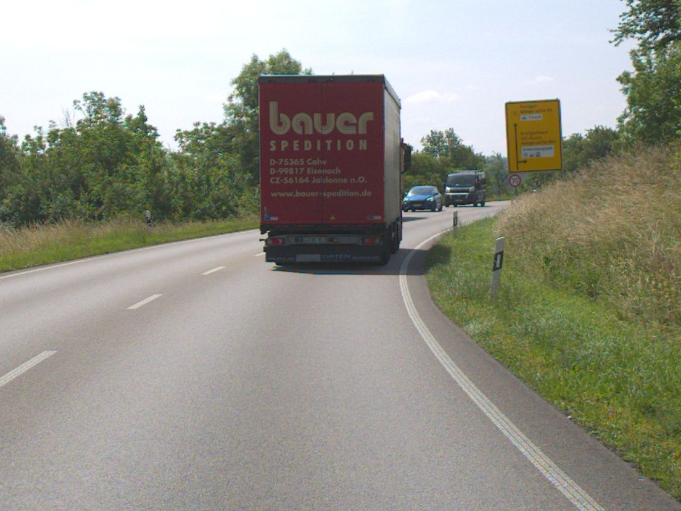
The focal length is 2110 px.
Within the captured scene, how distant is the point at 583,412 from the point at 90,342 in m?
7.75

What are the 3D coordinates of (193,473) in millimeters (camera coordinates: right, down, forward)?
(-812, 1196, 11703)

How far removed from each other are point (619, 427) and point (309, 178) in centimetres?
2799

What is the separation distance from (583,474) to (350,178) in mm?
30197

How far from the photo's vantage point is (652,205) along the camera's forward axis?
3727 cm

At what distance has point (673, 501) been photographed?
10.9 metres

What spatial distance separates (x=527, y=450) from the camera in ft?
42.8

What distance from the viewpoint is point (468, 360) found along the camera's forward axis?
19818 millimetres

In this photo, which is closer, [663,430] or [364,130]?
[663,430]

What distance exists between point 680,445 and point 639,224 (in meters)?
18.0

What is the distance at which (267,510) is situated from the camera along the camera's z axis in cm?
1034

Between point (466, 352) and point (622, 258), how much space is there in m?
11.6

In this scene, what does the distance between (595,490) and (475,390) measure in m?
5.68

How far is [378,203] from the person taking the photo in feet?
138

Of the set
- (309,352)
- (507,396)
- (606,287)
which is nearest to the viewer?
(507,396)

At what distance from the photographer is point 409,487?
443 inches

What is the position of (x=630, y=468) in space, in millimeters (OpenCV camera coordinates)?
(1660, 1210, 12219)

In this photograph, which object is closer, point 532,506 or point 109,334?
point 532,506

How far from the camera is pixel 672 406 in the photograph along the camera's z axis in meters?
15.7

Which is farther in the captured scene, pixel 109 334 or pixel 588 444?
pixel 109 334

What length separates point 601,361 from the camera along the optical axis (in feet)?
61.0

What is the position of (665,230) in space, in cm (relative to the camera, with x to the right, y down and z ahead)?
(463, -35, 3040)

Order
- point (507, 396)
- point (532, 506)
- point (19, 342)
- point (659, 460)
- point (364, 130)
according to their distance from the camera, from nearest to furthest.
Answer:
1. point (532, 506)
2. point (659, 460)
3. point (507, 396)
4. point (19, 342)
5. point (364, 130)
